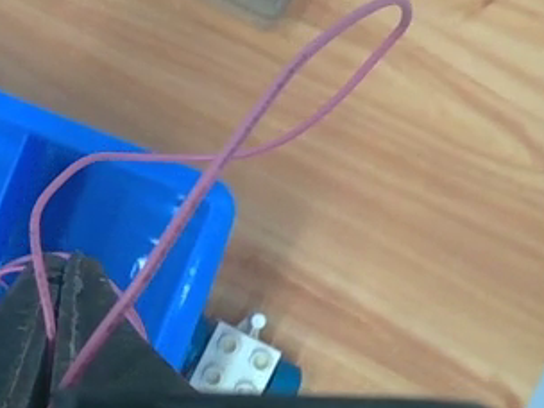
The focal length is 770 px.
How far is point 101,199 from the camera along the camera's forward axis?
37.4 centimetres

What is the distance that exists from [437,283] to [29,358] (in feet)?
1.09

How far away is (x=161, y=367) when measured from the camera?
3.57 inches

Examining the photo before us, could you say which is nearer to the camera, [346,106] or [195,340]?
[195,340]

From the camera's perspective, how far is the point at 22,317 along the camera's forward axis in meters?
0.10

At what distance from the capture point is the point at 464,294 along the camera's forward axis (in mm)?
408

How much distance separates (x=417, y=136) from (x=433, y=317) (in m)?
0.09

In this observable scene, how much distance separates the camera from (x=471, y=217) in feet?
1.35

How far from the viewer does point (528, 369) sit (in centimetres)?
41.2

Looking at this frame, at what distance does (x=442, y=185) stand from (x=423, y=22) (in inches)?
3.25

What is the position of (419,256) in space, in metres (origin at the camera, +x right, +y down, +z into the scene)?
(0.069, 0.026, 0.405)

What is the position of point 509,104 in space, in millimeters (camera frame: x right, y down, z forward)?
(113, -50, 417)

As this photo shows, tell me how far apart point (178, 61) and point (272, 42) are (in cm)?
4.9

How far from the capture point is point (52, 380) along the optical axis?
0.285ft

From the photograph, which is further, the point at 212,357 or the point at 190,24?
the point at 190,24

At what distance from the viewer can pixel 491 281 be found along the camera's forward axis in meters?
0.41

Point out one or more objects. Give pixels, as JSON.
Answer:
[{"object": "reddish-pink cable", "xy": [231, 144]}]

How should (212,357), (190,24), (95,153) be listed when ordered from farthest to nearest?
(190,24)
(212,357)
(95,153)
